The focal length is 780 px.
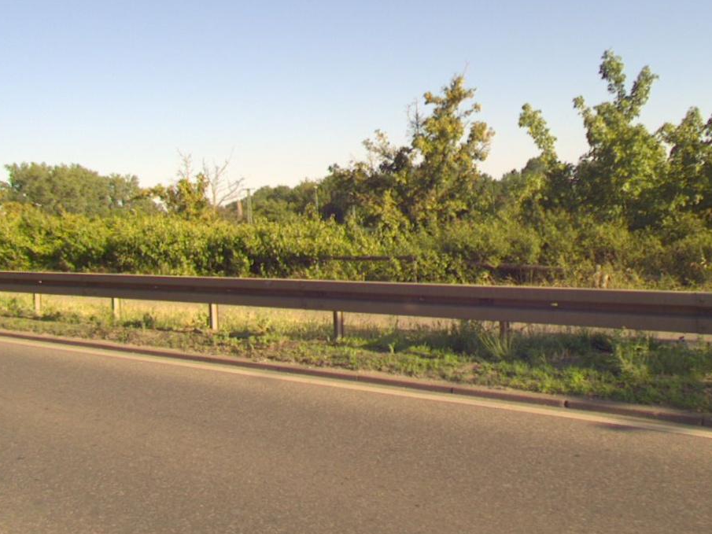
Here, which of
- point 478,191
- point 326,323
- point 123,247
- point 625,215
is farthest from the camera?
point 123,247

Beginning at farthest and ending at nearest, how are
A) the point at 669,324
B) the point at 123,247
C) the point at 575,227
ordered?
the point at 123,247
the point at 575,227
the point at 669,324

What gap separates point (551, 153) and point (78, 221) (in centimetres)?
1277

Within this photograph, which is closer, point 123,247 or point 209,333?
point 209,333

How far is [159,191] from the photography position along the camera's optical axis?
2535 cm

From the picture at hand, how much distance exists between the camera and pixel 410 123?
16282mm

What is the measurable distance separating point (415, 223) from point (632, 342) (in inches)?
291

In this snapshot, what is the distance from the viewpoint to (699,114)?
1159 cm

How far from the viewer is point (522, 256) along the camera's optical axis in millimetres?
11623

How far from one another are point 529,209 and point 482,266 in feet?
5.25

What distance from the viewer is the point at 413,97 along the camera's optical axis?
1612 cm

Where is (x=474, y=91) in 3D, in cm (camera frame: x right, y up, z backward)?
(238, 339, -1528)

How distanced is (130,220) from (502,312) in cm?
1439

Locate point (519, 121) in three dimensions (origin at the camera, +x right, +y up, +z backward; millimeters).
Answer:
(2863, 2469, -13407)

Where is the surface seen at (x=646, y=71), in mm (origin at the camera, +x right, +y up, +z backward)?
(5256, 3420, -13679)

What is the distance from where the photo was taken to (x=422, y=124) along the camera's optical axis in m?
14.5

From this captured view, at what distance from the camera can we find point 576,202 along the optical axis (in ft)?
42.4

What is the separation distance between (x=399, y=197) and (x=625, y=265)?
5.29 metres

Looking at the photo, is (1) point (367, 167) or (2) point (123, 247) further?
(2) point (123, 247)

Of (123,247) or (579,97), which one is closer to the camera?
(579,97)

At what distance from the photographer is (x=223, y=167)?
2579cm

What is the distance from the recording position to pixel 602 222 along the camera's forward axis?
11955mm

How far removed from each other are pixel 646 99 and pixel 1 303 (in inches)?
476
